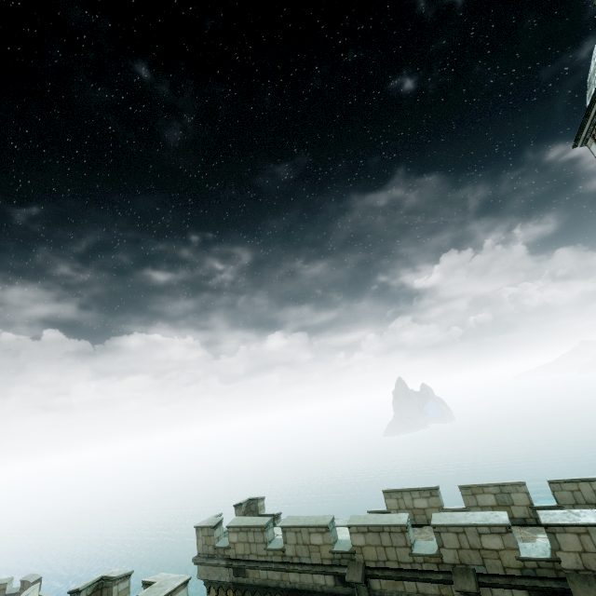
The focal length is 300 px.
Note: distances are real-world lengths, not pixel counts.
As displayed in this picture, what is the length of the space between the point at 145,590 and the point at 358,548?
6.83 metres

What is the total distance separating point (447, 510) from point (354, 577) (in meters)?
4.81

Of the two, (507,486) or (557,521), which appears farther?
(507,486)

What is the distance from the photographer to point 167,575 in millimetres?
8961

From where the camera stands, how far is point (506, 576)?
8414mm

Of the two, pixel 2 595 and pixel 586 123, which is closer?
pixel 586 123

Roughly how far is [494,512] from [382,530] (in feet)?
12.0

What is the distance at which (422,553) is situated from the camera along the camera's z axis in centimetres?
959

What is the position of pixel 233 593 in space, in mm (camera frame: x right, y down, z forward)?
(-2790, 12743, 12844)

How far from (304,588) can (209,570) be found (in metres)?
5.00

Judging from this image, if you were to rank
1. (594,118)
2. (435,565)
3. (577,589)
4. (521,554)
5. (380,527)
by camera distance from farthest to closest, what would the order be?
(594,118)
(380,527)
(435,565)
(521,554)
(577,589)

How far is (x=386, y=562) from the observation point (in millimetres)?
10062

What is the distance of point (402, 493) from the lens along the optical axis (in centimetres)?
1320

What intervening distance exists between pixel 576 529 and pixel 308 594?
929 cm

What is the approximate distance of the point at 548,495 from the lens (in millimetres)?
79062

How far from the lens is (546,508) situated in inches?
424

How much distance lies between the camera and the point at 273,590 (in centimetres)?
1201

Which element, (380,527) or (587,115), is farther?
(587,115)

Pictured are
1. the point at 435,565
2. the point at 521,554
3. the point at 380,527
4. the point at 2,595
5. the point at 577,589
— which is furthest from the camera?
the point at 2,595

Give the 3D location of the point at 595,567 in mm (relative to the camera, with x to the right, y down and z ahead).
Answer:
(7664, 6944, 7676)

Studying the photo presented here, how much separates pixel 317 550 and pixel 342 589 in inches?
53.2

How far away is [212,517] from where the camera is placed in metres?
14.8

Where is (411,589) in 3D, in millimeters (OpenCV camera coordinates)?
(3628, 9331, 9555)
